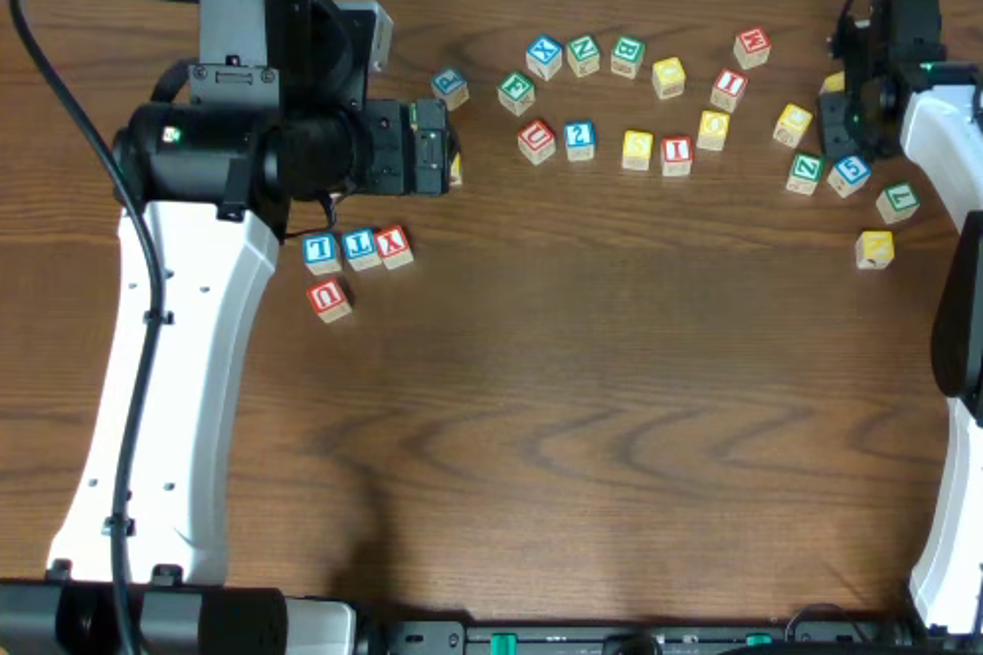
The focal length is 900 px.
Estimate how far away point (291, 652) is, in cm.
57.1
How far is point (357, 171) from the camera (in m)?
0.612
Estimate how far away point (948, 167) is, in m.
0.656
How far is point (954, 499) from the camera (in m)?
0.644
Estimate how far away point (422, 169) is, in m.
0.636
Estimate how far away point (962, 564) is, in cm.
64.8
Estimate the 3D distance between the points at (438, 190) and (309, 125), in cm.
11.0
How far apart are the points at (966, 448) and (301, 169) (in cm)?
46.4
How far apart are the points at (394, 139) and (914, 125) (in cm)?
39.8
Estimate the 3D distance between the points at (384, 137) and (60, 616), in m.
0.342
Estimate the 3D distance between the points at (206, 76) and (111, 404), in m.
0.192
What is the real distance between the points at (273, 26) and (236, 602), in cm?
30.7
